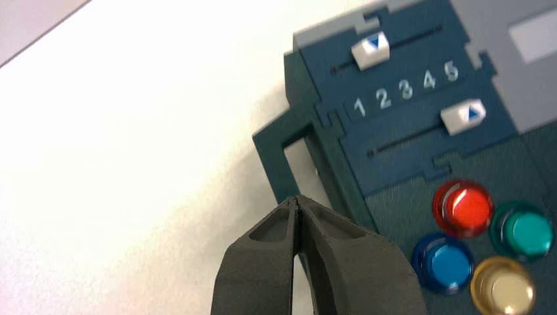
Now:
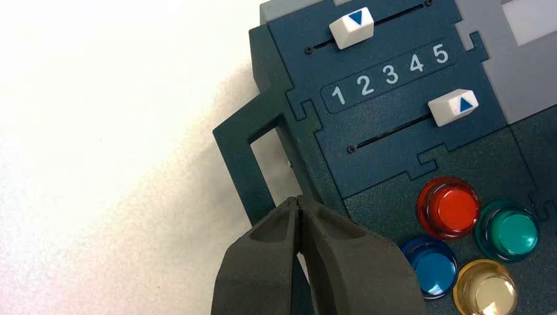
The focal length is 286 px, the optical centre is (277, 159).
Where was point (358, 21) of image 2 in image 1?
[376, 45]
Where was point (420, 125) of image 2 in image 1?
[434, 132]
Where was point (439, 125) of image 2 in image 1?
[451, 132]
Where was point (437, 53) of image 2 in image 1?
[448, 70]
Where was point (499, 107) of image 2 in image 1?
[509, 117]
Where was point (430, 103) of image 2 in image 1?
[442, 113]
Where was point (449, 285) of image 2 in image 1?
[466, 281]
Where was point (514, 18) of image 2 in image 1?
[520, 38]
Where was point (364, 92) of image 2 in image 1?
[382, 104]
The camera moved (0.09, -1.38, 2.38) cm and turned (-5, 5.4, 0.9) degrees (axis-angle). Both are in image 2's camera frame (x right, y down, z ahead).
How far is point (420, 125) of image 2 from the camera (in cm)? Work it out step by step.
In image 1: (434, 132)
Lens distortion: small
Without the rotation = (434, 132) rotated by (5, -5.4, -0.9) degrees = (402, 106)
Disparity in y = 106 − 125 = -19 px
Pixels from centre = 106 − 159 = -53 px
Depth = (focal length × move down − pixels from centre × move ahead) ÷ disparity = (286 × (-1.38) − (-53) × 2.38) ÷ (-19) = (-394.68 − (-126.14)) ÷ (-19) = -268.54 ÷ (-19) = 14.1 cm
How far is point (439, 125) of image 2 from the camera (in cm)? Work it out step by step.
In image 1: (451, 132)
Lens distortion: small
Without the rotation = (451, 132) rotated by (5, -5.4, -0.9) degrees = (417, 106)
Disparity in x = 417 − 439 = -22 px
Pixels from centre = 417 − 277 = 140 px
Depth = (focal length × move right − pixels from centre × move ahead) ÷ disparity = (286 × 0.09 − 140 × 2.38) ÷ (-22) = (25.74 − 333.2) ÷ (-22) = -307.46 ÷ (-22) = 14.0 cm
